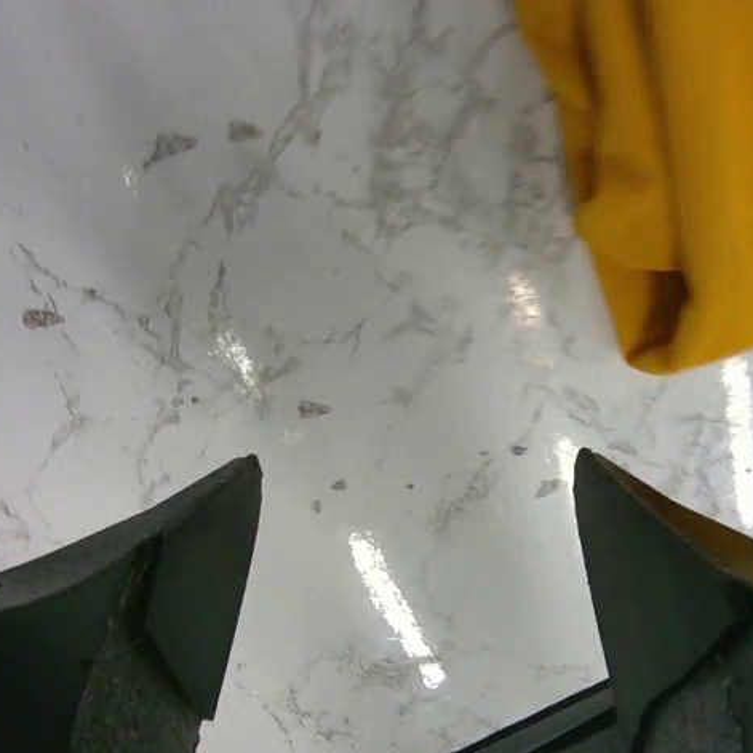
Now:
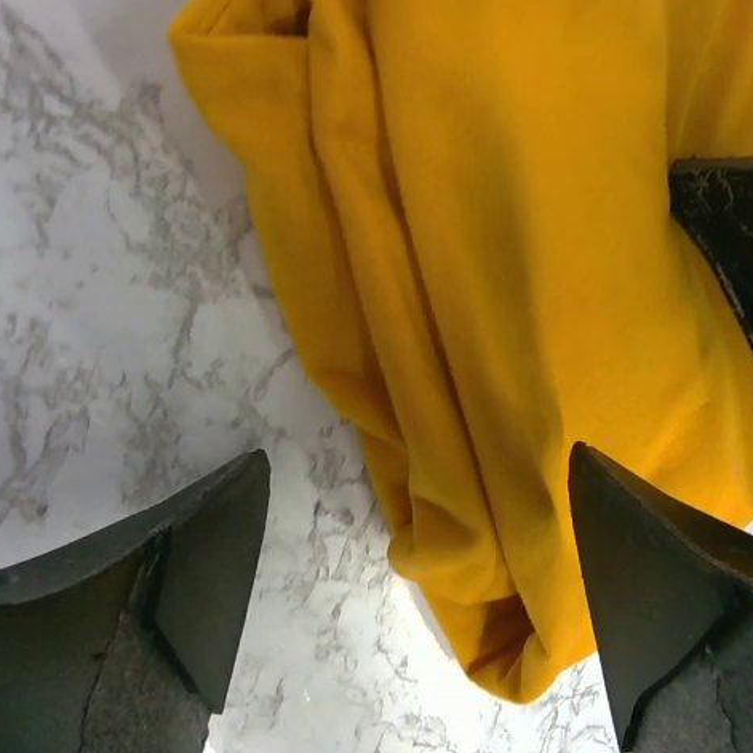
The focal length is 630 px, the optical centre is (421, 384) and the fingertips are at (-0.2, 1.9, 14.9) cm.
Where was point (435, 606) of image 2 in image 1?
[605, 283]
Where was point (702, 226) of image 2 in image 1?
out of view
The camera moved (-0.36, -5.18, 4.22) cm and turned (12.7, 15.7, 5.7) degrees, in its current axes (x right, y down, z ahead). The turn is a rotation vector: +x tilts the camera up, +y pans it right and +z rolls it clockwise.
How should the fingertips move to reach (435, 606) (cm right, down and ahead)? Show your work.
Match in image 1: (605, 283)
Lens distortion: small
Without the rotation = (605, 283) rotated by (-12.7, -15.7, -5.7) degrees = (422, 417)
Parallax in y = 417 − 606 = -189 px
Pixels from centre = 417 − 384 = 33 px
Depth = (focal length × move down − pixels from centre × move ahead) / parallax = (630 × (-5.18) − 33 × 4.22) / (-189) = (-3263.4 − 139.26) / (-189) = -3402.66 / (-189) = 18.0 cm
Right of the camera = (x − centre x) × depth / focal length = (435 − 421) × 18.0 / 630 = 0.4 cm
Down from the camera = (y − centre y) × depth / focal length = (606 − 384) × 18.0 / 630 = 6.3 cm
From the fingertips = (right, down, depth) − fingertips = (0.4, 6.3, 18.0) − (-0.2, 1.9, 14.9) = (0.6, 4.4, 3.1) cm
Would closing now pinch that exact spot? no
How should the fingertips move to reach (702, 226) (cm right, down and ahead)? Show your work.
Match in image 1: out of view, so can't triangulate
Depth ≈ 18.3 cm
Right of the camera = (x − centre x) × depth / focal length = (702 − 421) × 18.3 / 630 = 8.2 cm
Down from the camera = (y − centre y) × depth / focal length = (226 − 384) × 18.3 / 630 = -4.6 cm
From the fingertips = (right, down, depth) − fingertips = (8.2, -4.6, 18.3) − (-0.2, 1.9, 14.9) = (8.4, -6.5, 3.4) cm
Would closing now pinch that exact spot? no
